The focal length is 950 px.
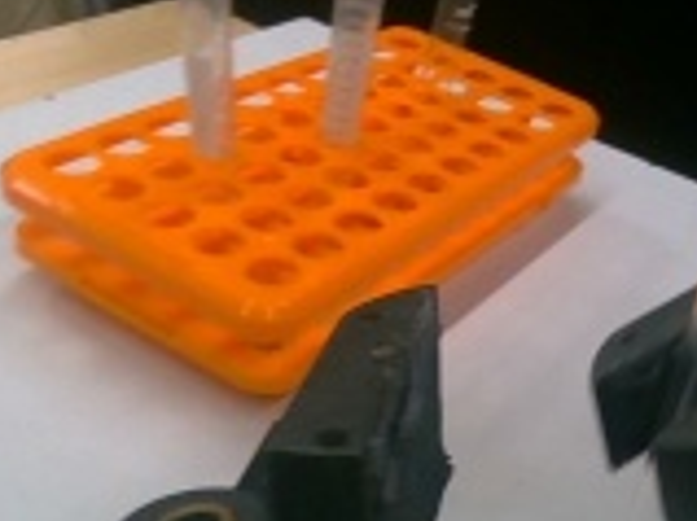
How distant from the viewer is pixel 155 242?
12.65 inches

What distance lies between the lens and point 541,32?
1.20 meters

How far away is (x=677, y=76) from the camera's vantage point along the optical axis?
1068 millimetres

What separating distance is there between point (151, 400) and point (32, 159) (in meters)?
0.09

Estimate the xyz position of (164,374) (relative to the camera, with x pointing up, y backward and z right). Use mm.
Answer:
(-40, -342, -61)

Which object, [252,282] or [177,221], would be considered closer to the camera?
[252,282]

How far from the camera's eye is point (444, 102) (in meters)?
0.44

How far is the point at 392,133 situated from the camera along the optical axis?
406 mm

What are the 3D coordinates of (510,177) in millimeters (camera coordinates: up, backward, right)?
(35, -398, 68)

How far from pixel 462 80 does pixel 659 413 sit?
1.073 feet

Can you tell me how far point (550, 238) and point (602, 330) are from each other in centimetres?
7.2

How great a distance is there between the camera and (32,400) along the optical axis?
12.84 inches

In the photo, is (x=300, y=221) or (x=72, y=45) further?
(x=72, y=45)

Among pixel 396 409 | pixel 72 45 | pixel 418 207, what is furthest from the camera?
pixel 72 45

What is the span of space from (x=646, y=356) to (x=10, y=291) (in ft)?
0.91

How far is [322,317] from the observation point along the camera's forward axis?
320 millimetres

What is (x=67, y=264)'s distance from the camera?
0.35 meters

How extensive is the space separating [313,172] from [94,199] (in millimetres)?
79

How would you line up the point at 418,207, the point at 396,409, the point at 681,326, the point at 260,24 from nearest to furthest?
the point at 396,409, the point at 681,326, the point at 418,207, the point at 260,24

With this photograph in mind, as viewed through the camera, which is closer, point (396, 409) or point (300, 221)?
point (396, 409)

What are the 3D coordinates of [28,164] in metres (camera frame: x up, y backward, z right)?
(0.031, -0.352, -0.105)

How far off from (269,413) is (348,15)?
0.15m

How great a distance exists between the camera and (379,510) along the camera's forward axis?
75 mm
